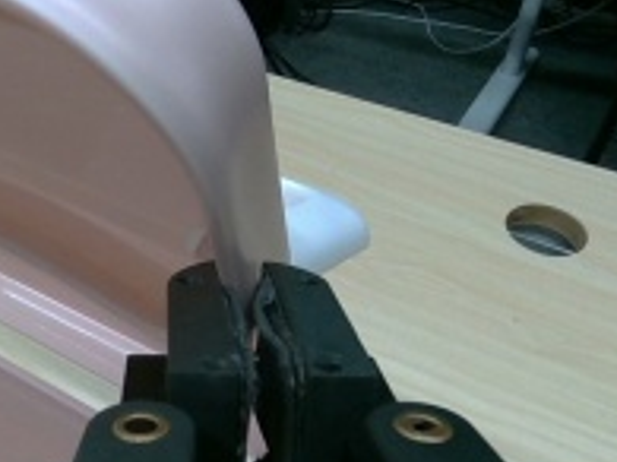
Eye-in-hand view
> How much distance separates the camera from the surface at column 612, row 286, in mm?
442
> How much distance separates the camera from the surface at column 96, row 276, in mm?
186
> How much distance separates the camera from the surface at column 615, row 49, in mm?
1939
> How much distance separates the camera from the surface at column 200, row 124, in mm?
85
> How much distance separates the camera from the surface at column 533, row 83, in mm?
1799
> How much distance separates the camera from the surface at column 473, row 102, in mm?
1692
